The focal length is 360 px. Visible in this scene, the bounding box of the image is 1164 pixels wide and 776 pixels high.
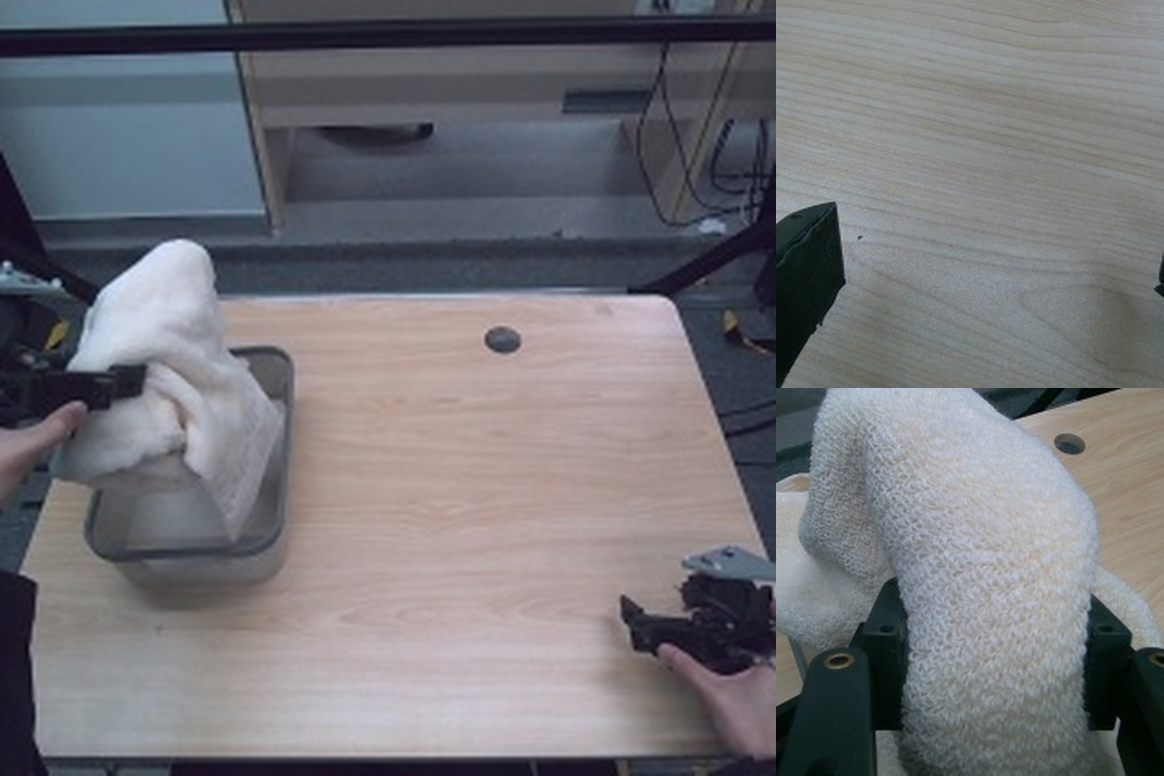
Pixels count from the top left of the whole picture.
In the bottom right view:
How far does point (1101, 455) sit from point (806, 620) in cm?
54.1

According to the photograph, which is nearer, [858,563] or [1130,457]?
[858,563]

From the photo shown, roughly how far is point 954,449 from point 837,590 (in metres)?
0.077

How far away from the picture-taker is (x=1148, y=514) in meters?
0.509

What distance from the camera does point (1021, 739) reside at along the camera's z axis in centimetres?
7.6

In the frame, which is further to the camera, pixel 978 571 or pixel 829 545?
pixel 829 545

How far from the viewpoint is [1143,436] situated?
1.940ft

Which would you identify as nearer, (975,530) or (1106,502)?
(975,530)

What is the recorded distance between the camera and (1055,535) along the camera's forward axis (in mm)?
84

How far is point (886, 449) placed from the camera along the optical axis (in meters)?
0.085

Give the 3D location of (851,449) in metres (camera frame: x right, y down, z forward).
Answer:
(-0.031, -0.035, 0.090)

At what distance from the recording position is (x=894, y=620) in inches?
3.14

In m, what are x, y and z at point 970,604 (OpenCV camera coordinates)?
(0.000, 0.005, 0.078)

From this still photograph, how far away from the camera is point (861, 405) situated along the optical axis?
88 mm

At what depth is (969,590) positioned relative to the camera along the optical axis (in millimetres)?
79

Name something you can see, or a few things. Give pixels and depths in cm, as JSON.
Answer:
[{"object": "towel", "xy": [964, 550], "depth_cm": 8.0}]

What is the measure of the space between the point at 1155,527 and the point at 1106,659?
1.582 feet

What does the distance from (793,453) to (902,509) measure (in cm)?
148.9
